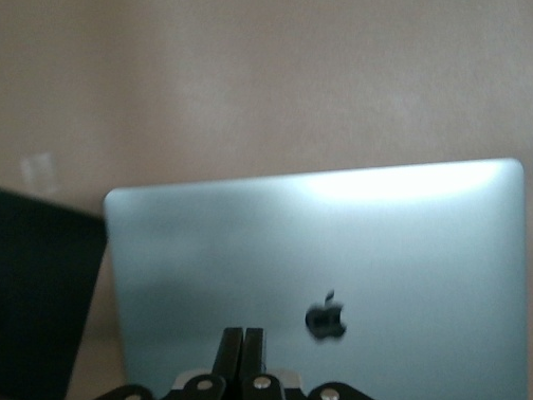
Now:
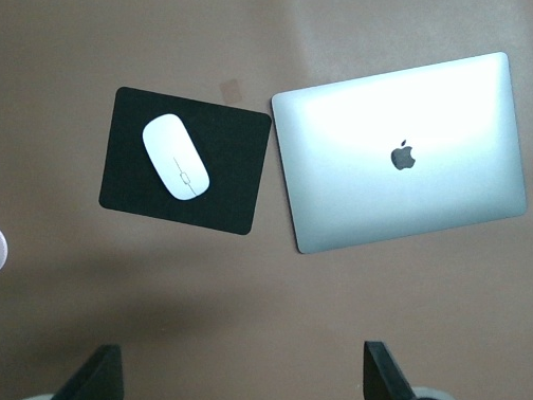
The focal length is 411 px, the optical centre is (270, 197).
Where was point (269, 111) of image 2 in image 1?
[102, 216]
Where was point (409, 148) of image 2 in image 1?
[339, 306]
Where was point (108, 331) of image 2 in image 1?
out of view
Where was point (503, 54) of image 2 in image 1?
[517, 162]
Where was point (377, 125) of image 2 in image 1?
[287, 261]
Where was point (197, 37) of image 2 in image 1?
out of view
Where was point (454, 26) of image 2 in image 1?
[438, 105]
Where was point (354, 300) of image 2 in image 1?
out of view
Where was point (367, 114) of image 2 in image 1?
[272, 241]
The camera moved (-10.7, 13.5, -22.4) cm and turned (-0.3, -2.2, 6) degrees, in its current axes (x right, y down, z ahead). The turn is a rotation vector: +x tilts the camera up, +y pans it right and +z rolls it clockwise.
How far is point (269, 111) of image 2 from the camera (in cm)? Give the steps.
In image 1: (102, 216)
Lens distortion: small
With the camera's turn undone = (102, 216) rotated by (0.3, 2.2, -6) degrees = (123, 230)
Parallax in x = 123 - 269 = -146 px
Pixels from centre = 123 - 270 = -147 px
Depth = (focal length × move right - pixels from centre × move ahead) / parallax = (411 × (-10.7) - (-147) × (-22.4)) / (-146) = (-4397.7 - 3292.8) / (-146) = -7690.5 / (-146) = 52.7 cm
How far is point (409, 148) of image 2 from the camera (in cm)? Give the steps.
In image 1: (339, 306)
Lens distortion: small
With the camera's turn undone = (339, 306) rotated by (0.3, 2.2, -6) degrees = (366, 296)
Parallax in y = 296 - 148 = 148 px
Pixels from centre = 296 - 197 = 99 px
Depth = (focal length × move down - pixels from centre × move ahead) / parallax = (411 × 13.5 - 99 × (-22.4)) / 148 = (5548.5 - (-2217.6)) / 148 = 7766.1 / 148 = 52.5 cm
